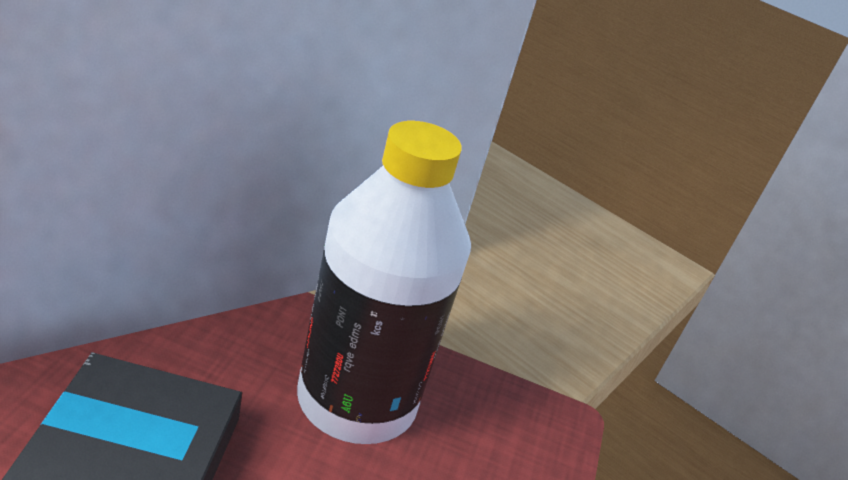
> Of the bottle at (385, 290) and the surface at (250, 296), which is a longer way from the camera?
surface at (250, 296)
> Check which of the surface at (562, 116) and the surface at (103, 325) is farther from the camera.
surface at (562, 116)
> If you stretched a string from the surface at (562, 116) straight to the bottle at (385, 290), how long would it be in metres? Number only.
2.239
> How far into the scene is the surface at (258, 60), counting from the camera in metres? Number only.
0.343
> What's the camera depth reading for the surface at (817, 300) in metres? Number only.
1.305
